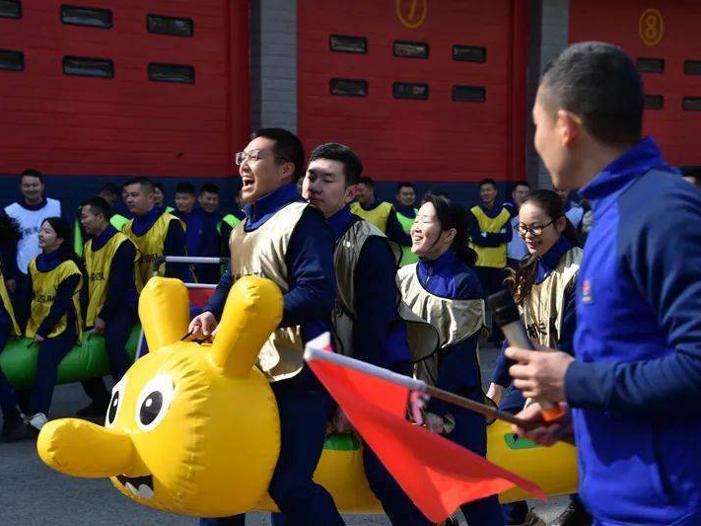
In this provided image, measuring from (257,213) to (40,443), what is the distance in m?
1.20

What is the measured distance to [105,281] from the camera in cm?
834

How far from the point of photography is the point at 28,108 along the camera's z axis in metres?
12.2

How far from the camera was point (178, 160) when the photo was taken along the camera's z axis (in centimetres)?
1349

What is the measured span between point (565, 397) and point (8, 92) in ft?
36.6

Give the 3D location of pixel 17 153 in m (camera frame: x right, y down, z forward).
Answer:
(-3.98, -1.31, 12.18)

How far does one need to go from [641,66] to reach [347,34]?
5.83 m

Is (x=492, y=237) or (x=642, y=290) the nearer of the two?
(x=642, y=290)

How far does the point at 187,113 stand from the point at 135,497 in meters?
10.3

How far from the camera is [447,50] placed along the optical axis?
1577 centimetres

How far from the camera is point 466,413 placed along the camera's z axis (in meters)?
4.41

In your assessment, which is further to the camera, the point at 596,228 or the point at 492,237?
the point at 492,237

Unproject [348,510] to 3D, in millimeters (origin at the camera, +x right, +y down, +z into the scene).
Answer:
(-8, 1051, 4348)

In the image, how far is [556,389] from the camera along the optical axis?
6.92 ft

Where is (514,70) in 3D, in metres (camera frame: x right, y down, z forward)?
(2.62, -3.08, 16.42)

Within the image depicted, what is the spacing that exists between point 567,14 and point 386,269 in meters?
13.7

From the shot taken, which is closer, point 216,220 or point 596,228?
point 596,228

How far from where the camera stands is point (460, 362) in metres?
4.48

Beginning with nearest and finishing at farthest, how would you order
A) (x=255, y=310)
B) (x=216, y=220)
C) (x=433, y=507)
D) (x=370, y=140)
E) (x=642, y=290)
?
(x=642, y=290), (x=433, y=507), (x=255, y=310), (x=216, y=220), (x=370, y=140)

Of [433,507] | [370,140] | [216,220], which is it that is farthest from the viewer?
[370,140]

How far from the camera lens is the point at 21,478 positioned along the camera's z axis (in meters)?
6.46

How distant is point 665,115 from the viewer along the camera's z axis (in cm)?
1805

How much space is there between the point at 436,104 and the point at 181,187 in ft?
17.3
